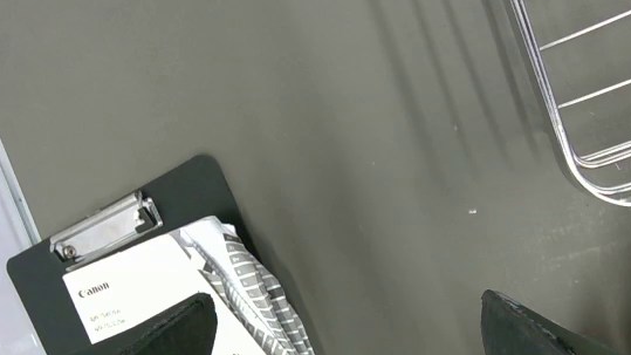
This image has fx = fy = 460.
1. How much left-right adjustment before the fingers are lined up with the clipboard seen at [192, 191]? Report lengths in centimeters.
It comes to 10.6 centimeters to the left.
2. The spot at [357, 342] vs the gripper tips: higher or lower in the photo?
The spot at [357, 342] is lower in the photo.
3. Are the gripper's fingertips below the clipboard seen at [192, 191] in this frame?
Yes.
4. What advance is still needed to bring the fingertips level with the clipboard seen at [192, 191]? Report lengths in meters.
Still 0.148 meters.
